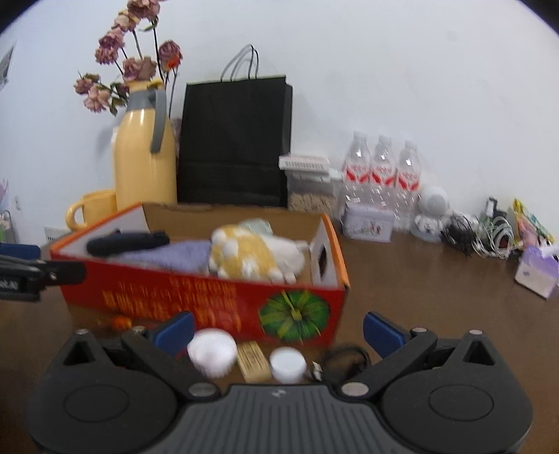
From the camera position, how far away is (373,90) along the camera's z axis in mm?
518

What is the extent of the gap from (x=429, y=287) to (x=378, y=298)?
0.350 ft

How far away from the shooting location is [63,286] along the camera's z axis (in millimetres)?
233

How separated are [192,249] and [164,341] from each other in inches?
11.22

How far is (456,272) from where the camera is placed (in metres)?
0.403

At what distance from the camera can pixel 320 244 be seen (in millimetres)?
367

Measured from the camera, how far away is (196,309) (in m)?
0.219

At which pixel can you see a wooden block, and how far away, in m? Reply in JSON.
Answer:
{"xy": [253, 360], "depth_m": 0.199}

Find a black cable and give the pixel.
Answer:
[344, 360]

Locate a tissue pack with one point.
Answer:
(538,272)

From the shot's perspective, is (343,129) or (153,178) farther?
(343,129)

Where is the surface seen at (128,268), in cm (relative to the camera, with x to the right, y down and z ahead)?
(-13.7, 1.5, 20.6)

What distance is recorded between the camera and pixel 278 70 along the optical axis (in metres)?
0.540

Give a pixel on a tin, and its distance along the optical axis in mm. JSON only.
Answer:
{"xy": [367, 227], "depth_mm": 517}

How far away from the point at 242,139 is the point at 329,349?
0.463 meters

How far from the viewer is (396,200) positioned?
1.847 feet

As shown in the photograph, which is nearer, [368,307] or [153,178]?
[368,307]

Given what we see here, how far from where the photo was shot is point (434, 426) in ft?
0.125

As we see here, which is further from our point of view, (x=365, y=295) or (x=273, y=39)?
(x=273, y=39)

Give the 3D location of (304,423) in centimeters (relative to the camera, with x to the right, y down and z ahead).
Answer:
(0.5, 3.5, 4.5)

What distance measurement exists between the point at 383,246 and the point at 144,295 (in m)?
0.442

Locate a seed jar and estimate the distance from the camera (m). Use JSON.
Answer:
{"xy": [309, 182], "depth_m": 0.510}
